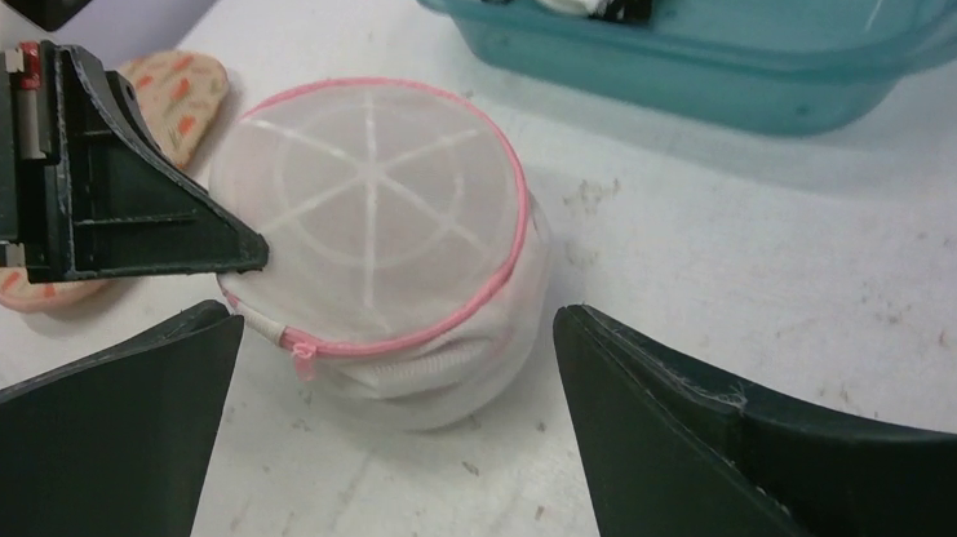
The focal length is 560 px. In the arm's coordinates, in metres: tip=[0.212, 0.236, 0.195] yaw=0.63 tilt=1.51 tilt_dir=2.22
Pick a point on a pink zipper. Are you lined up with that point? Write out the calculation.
Pink zipper: at (304, 355)
Spot straight below the gripper: (532, 480)
Gap right in the picture ≈ -0.075 m
Gap up in the picture ≈ 0.035 m
Picture right, in the arm's axes = (cos(yaw), sin(yaw)) = (cos(0.63), sin(0.63)) = (0.808, 0.589)
Picture up, in the arm's axes = (-sin(yaw), cos(yaw)) = (-0.589, 0.808)
Move = gap right × picture right + gap up × picture up = -0.075 × (0.808, 0.589) + 0.035 × (-0.589, 0.808) = (-0.081, -0.016) m
Goal = tip + move = (0.212, 0.236) + (-0.081, -0.016) = (0.131, 0.220) m
Distance to move = √((-0.081)² + (-0.016)²) = 0.083 m
Lined up (within 0.02 m)? 0.083 ≥ 0.02, so no
